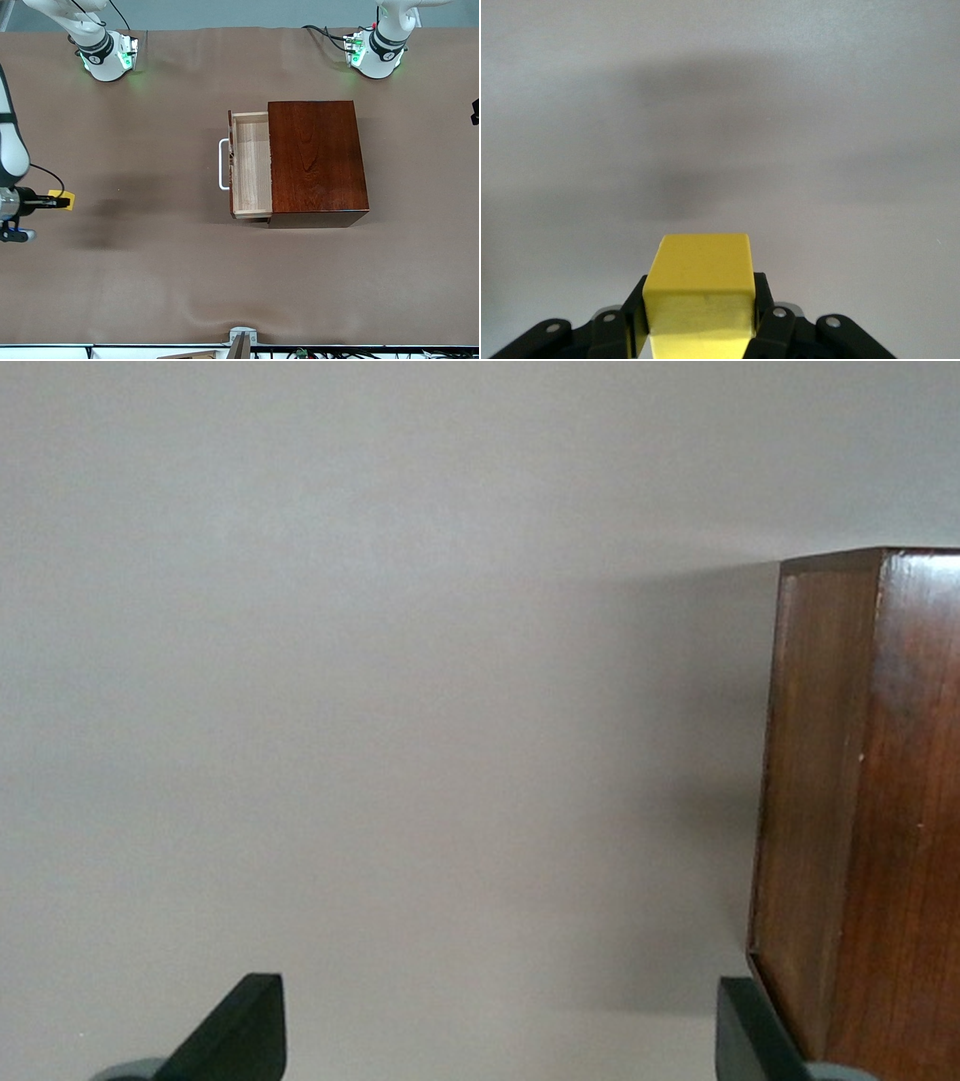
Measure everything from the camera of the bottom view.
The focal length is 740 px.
Input: Could you work out how far sideways the hand must move to line up with the box seen at [958, 842], in cm? Format: JSON Count right as positive.
Output: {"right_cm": 24.2}
